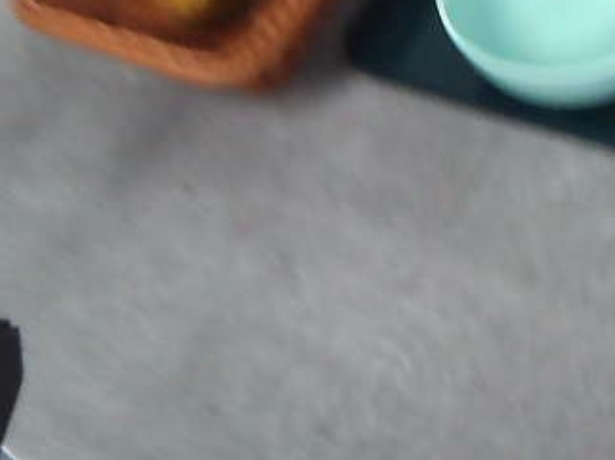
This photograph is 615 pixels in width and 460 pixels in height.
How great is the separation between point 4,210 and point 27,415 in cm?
12.5

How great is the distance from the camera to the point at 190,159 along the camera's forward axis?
1.544 feet

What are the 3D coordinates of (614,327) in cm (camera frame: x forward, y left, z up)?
(35.5, -12.5, -4.0)

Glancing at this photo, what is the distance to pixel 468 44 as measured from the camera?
0.368m

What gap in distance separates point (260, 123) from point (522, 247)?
6.30 inches

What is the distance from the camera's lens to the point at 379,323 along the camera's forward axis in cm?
39.1

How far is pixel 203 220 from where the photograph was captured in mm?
450

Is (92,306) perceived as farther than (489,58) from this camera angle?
Yes

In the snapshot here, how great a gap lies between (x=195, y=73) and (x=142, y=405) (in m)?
0.160

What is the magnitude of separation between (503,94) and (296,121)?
110 millimetres

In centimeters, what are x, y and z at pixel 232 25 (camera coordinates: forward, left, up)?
(49.1, 4.4, 11.8)

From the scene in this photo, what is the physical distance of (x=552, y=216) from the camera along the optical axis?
1.260 feet

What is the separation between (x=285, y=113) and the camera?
0.461 metres

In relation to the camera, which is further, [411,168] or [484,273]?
[411,168]

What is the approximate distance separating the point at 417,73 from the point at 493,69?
0.077 metres

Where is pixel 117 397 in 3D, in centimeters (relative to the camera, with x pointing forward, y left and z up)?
(42.3, 9.0, -7.9)

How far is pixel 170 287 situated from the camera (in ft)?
1.443

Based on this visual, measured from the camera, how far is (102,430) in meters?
0.419

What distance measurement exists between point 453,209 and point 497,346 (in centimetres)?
6.9

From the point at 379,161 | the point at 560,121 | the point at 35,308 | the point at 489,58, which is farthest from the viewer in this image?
the point at 35,308

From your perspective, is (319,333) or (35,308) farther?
(35,308)

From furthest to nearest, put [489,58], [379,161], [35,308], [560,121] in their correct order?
1. [35,308]
2. [379,161]
3. [560,121]
4. [489,58]

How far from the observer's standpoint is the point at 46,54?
0.548 metres
